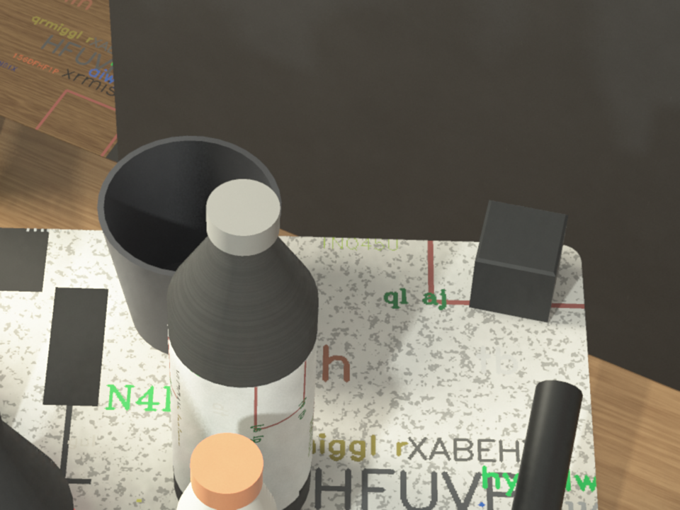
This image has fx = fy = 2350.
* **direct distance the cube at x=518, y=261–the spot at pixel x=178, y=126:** 0.656 m
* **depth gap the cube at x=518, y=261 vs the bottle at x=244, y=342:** 0.170 m
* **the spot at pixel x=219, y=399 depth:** 1.008 m
